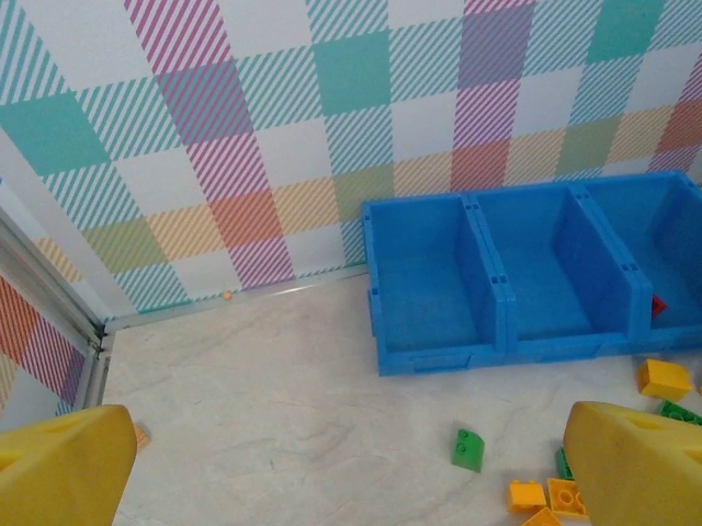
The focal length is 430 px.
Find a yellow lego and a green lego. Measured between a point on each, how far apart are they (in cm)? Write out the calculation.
Yellow lego: pixel (661, 378), depth ~ 49.0 cm
Green lego: pixel (468, 448), depth ~ 46.4 cm
Difference in the image plane ~ 24.0 cm
Depth difference = 49.0 - 46.4 = 2.6 cm
Total distance = sqrt(difference in the image plane**2 + depth difference**2) = sqrt(24.0**2 + 2.6**2) = 24.1 cm
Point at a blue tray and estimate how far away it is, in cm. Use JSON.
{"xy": [542, 273], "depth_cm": 64.8}
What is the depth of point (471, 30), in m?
0.498
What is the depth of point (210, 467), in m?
0.506
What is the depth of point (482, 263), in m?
0.540
